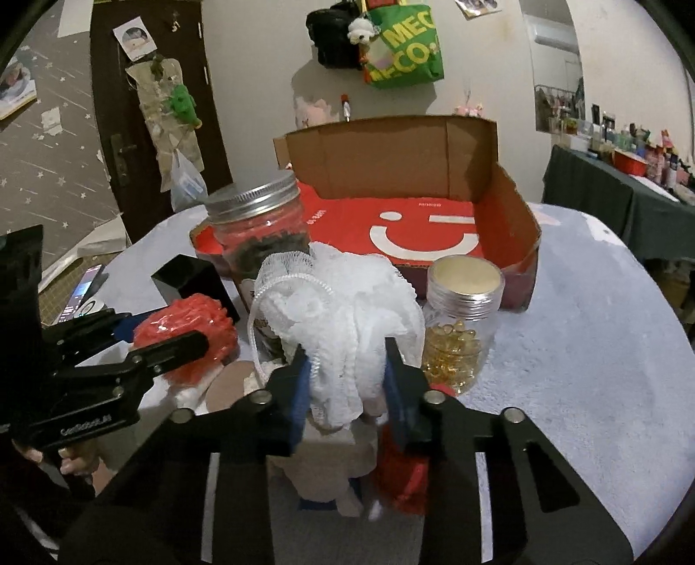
Does the camera see point <323, 56> from a shorter distance than point <452, 400>? Yes or no?

No

Does the camera see point <509, 342> from a shorter distance than point <147, 138>? Yes or no?

Yes

Does the camera see point <536, 324> from a shorter distance than point <218, 165>? Yes or no?

Yes

Tell me the distance between the camera and point <392, 386>. A rough figure will do. Write numbers in words.

Three inches

